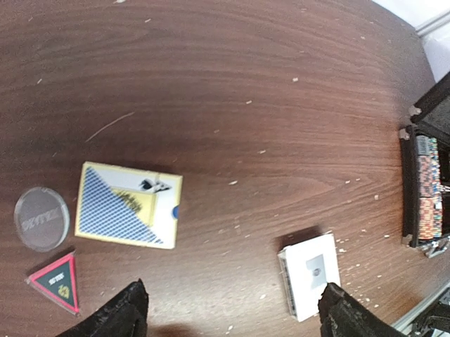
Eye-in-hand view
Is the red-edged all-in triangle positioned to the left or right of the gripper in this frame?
left

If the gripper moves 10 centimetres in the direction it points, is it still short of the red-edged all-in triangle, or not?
no

